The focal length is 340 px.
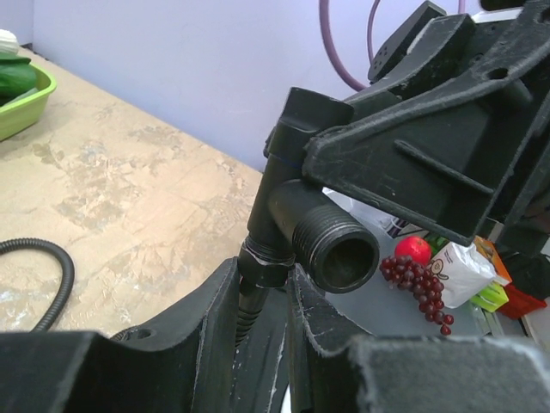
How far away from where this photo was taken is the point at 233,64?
2.531 ft

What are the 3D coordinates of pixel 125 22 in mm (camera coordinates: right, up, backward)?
(-361, 432, -768)

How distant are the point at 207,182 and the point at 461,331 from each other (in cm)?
62.2

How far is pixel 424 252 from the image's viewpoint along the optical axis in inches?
29.95

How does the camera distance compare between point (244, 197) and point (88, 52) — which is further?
point (88, 52)

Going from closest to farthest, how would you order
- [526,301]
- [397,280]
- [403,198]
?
1. [403,198]
2. [397,280]
3. [526,301]

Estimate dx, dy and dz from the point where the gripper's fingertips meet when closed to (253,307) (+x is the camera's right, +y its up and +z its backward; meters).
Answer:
(-0.004, -0.019, -0.001)

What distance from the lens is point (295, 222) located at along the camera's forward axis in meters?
0.11

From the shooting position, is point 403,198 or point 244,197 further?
point 244,197

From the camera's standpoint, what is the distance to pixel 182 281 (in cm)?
50.8

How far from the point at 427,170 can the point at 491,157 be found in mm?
28

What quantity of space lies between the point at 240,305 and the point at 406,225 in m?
0.80

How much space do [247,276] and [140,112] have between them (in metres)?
0.79

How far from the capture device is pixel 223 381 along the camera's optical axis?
10.1cm

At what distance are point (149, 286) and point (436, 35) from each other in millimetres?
455

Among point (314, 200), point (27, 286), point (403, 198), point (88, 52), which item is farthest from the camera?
point (88, 52)

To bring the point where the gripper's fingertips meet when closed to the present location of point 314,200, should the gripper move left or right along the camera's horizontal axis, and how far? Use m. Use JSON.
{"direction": "right", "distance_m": 0.019}

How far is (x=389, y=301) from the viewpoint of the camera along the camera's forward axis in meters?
0.68

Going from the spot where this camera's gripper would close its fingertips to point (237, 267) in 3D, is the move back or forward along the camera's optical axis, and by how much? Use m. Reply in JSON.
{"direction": "back", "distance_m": 0.018}

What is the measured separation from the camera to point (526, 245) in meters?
0.21

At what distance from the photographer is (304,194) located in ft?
0.37

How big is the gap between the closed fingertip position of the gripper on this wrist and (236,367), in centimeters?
35.2

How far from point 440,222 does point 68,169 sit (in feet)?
2.00

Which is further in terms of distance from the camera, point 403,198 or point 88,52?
point 88,52

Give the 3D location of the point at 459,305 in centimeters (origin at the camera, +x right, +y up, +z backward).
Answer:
(41.3, -22.3, -76.7)

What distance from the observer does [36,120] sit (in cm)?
60.4

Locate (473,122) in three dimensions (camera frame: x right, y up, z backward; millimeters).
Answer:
(79, 35, -135)
